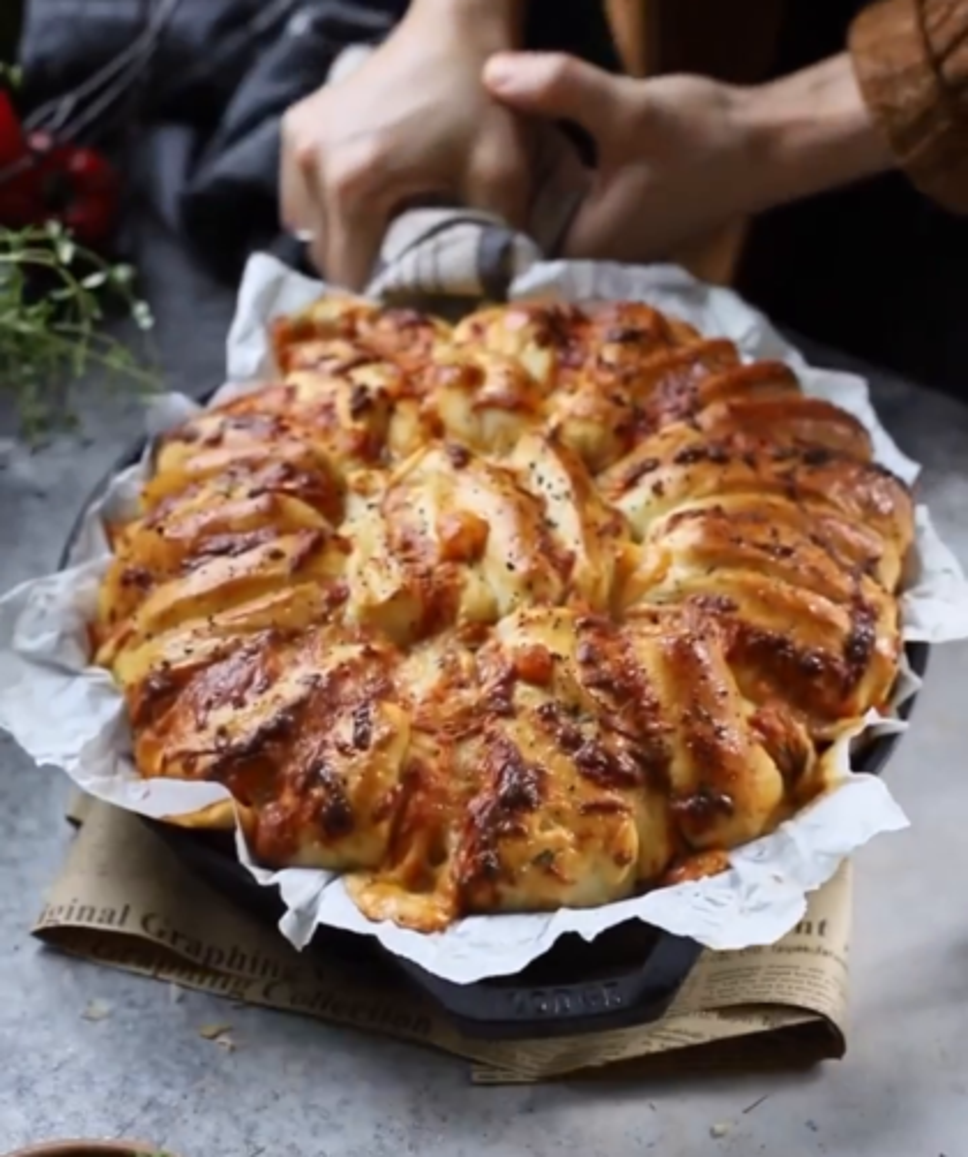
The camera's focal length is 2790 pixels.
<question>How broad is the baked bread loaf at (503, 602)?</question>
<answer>Approx. 25.8 centimeters</answer>
